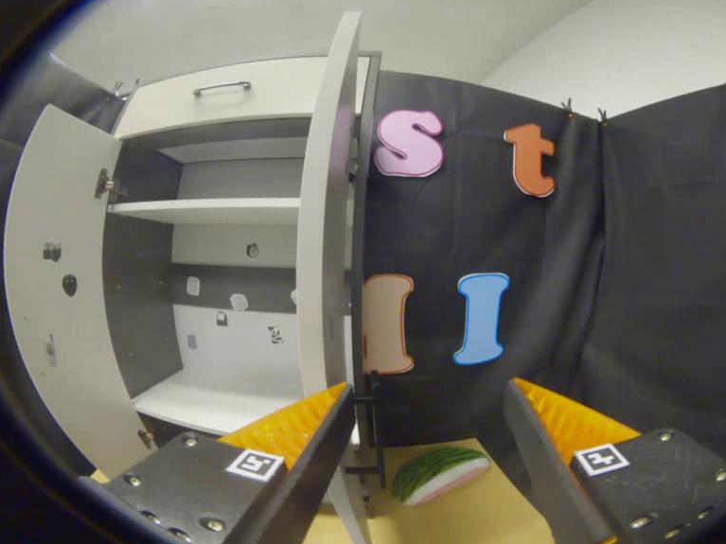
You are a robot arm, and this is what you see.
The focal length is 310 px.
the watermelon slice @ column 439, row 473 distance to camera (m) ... 0.704
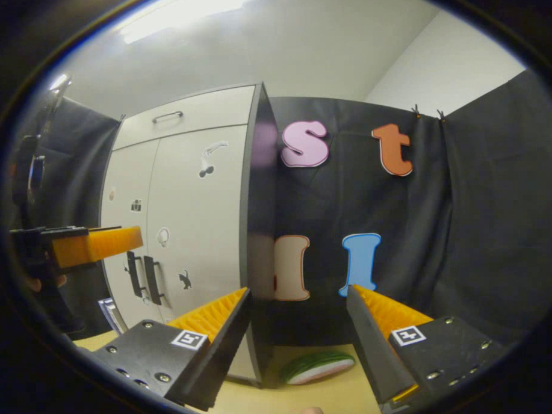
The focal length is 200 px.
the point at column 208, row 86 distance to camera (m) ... 1.597
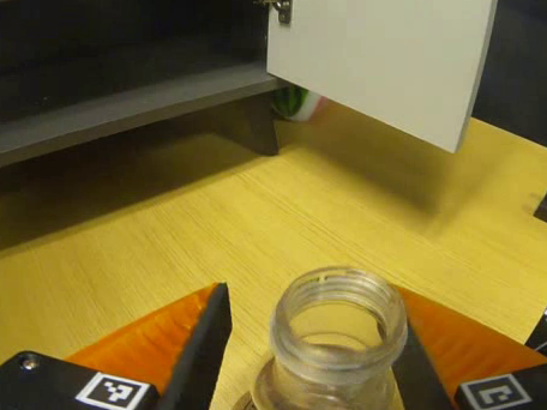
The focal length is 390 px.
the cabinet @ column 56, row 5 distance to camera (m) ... 0.402
